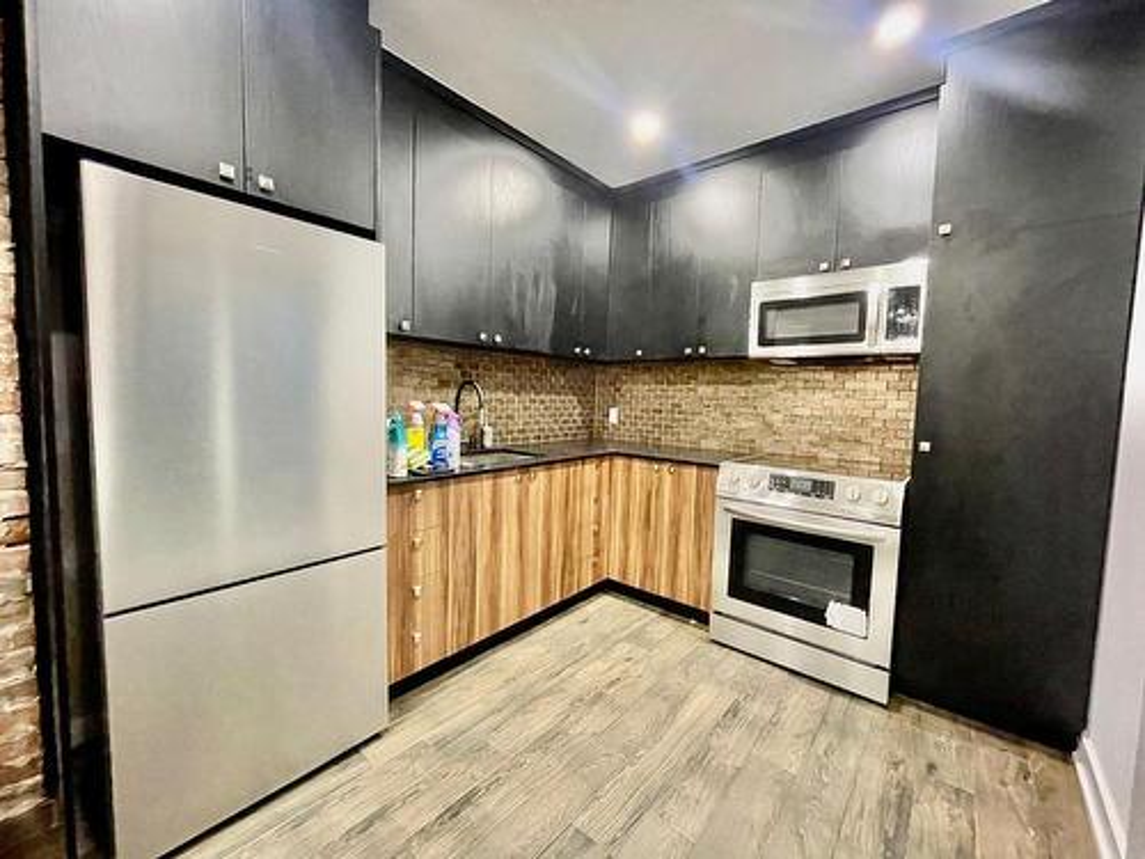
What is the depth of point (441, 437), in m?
2.123
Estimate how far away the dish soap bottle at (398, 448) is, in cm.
195.3
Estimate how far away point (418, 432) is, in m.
2.062
